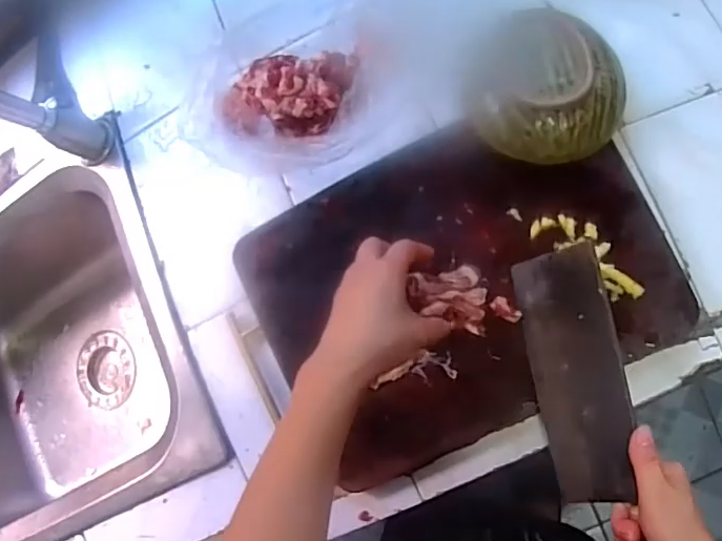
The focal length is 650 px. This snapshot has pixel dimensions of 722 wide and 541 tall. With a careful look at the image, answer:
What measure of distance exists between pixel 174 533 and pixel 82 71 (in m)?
0.530

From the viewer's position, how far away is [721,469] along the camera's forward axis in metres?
1.130

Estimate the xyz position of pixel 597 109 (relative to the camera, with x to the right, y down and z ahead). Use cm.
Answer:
(19.2, -14.0, 50.9)

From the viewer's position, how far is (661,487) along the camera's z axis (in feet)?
1.317

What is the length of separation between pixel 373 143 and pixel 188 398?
0.301m

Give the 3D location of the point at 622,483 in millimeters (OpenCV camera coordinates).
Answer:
(201, 163, 452)

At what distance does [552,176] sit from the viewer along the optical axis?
1.767 feet

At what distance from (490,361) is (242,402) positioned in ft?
0.776

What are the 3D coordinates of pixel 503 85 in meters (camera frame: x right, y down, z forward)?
(0.114, -0.158, 0.522)

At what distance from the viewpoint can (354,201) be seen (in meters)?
0.579

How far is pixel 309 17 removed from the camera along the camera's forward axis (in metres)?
0.639

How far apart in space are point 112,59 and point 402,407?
0.520 metres

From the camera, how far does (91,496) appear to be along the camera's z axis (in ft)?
2.108

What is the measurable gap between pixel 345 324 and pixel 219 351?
209 mm

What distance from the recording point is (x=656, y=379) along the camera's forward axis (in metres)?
0.520

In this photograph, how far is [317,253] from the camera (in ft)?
1.892

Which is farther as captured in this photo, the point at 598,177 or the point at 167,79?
the point at 167,79

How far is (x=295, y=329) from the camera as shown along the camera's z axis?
0.577 meters

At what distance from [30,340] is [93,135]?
427mm
